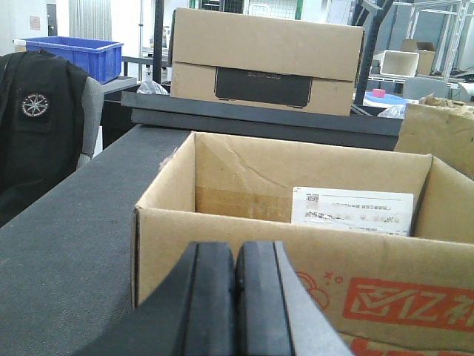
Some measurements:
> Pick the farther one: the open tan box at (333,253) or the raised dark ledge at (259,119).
The raised dark ledge.
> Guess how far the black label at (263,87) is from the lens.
Roughly 96.1 centimetres.
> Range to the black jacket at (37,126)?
Roughly 104.2 centimetres.
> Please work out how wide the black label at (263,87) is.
Roughly 7.6 centimetres.
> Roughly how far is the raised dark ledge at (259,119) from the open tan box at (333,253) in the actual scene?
Roughly 76.5 centimetres.
